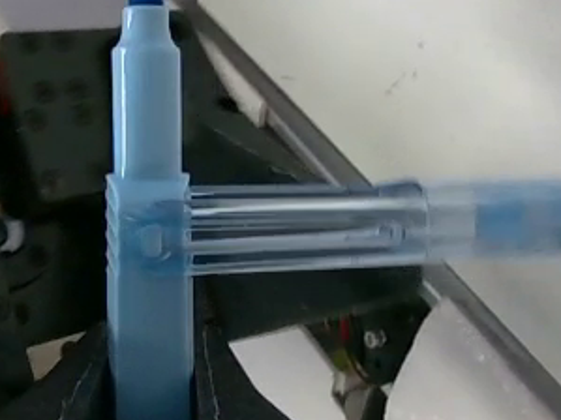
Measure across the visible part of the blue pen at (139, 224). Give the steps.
Actual size ≈ 1.1 cm
Opposite edges: (107, 224), (186, 224)
Size in pixels = 186 − 107 = 79 px
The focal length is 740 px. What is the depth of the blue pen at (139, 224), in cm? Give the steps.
Depth = focal length × actual size ÷ size in pixels = 740 × 1.1 ÷ 79 = 10.3 cm
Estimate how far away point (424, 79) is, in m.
0.376
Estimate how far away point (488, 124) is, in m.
0.341
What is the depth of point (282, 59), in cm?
50.5
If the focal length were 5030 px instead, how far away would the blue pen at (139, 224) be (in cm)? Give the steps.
Depth = focal length × actual size ÷ size in pixels = 5030 × 1.1 ÷ 79 = 70.0 cm
